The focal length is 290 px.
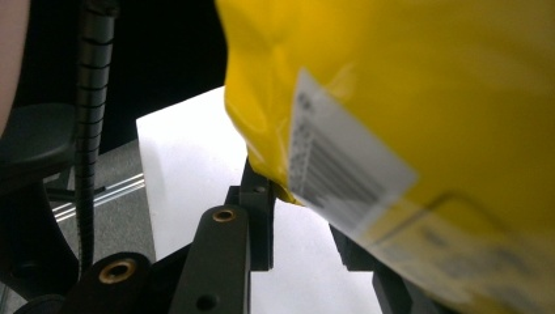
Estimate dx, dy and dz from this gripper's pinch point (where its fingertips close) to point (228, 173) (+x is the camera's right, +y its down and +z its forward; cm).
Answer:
(-5.5, 0.9, 16.0)

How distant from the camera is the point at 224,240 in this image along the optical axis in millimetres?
70

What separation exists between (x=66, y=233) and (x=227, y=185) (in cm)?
106.9

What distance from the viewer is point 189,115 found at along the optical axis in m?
0.341

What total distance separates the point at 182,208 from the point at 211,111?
132 millimetres

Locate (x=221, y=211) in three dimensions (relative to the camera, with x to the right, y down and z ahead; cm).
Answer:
(-1.6, 1.6, 8.1)

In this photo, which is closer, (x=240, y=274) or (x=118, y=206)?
(x=240, y=274)

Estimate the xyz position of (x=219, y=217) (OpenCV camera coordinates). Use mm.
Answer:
(-16, 17, 79)

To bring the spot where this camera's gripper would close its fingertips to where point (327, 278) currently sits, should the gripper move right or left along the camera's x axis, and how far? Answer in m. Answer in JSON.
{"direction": "right", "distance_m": 0.026}

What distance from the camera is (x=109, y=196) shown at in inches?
44.78

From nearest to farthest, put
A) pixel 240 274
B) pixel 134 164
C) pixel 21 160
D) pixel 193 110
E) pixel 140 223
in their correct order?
pixel 240 274 < pixel 21 160 < pixel 193 110 < pixel 140 223 < pixel 134 164

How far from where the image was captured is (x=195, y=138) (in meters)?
0.312

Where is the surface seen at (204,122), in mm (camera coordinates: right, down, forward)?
(-83, -40, 328)

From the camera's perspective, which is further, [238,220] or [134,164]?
[134,164]

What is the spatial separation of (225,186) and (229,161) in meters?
0.030

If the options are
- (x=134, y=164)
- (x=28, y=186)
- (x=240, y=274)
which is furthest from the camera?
(x=134, y=164)

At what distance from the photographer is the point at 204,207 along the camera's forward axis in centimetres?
25.1

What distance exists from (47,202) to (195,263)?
282 millimetres

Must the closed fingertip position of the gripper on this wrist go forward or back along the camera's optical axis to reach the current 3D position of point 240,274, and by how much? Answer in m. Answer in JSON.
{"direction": "back", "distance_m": 0.053}

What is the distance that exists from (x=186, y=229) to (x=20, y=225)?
15.3 centimetres

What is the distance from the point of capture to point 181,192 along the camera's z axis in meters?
0.266

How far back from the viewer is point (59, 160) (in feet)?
0.658

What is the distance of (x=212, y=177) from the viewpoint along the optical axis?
27.2 centimetres

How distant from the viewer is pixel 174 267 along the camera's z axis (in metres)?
0.070

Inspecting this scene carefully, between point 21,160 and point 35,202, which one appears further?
point 35,202

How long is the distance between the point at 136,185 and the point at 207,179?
3.360ft

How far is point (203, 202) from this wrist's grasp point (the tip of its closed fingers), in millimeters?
164
